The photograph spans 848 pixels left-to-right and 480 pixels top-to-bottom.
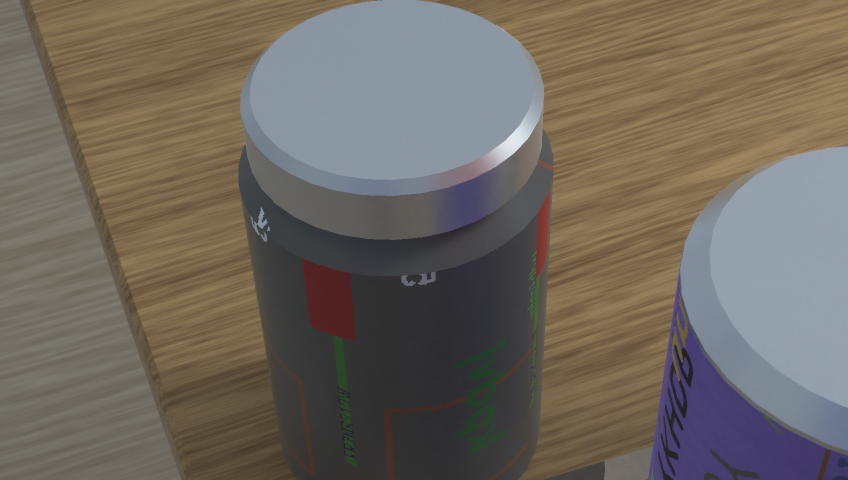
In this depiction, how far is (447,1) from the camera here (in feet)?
1.55

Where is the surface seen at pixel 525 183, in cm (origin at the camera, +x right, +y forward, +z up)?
(1.9, 26.7, 1.1)

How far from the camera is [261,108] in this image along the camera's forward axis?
0.26 metres

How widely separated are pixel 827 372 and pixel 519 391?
4.36 inches

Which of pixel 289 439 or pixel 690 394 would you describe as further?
pixel 289 439

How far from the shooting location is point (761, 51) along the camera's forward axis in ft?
1.47

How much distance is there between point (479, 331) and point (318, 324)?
32 millimetres

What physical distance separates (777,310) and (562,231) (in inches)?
7.34

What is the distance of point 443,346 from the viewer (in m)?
0.28

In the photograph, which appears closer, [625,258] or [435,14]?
[435,14]

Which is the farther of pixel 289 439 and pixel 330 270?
pixel 289 439

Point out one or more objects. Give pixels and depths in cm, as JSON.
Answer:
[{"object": "jar", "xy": [400, 242], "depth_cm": 26.1}]

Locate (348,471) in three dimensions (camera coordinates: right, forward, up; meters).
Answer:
(-0.016, 0.309, -0.050)

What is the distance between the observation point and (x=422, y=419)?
0.957 ft

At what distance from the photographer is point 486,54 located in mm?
274

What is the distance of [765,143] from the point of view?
1.372ft

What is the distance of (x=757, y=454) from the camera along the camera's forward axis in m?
0.21

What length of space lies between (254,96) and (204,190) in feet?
0.48
